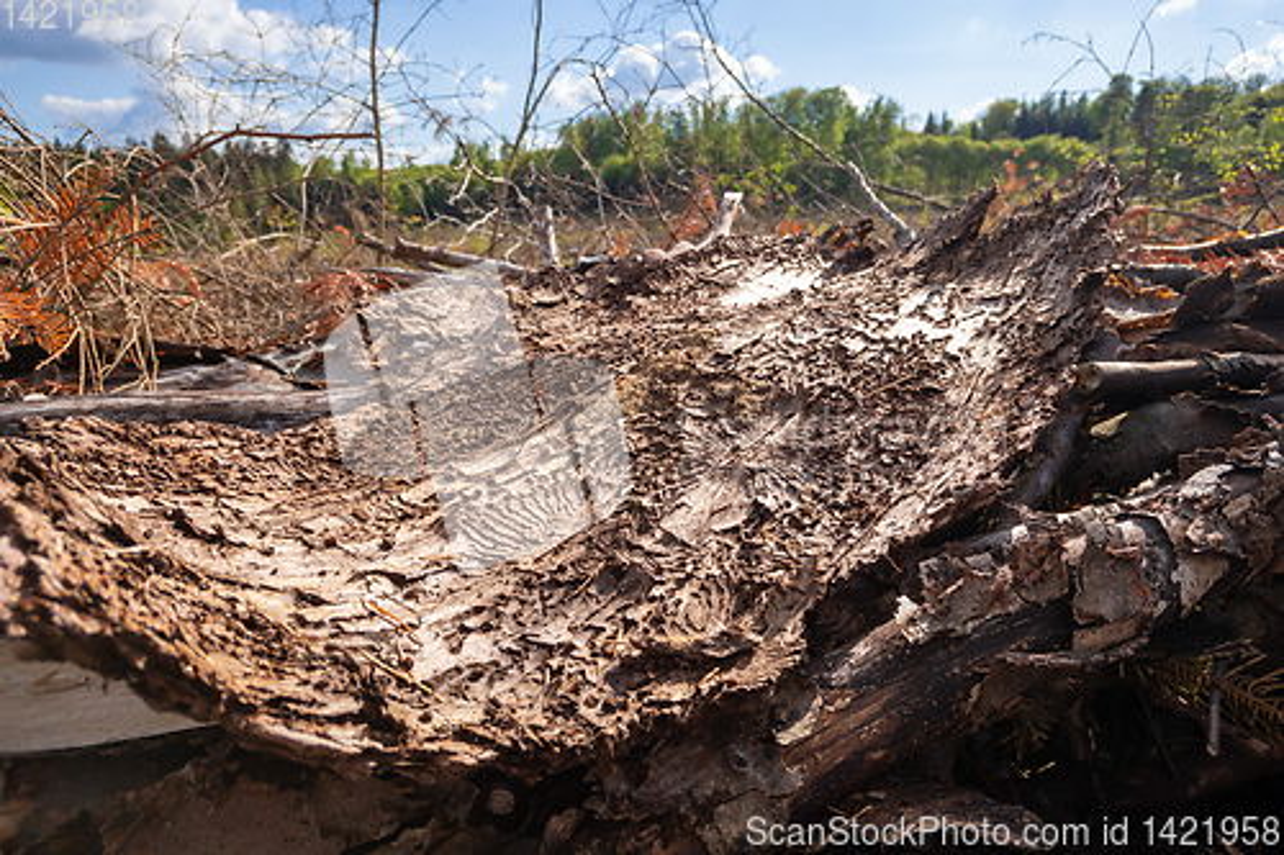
depth of the dead branch near 437,255 ... 119 cm
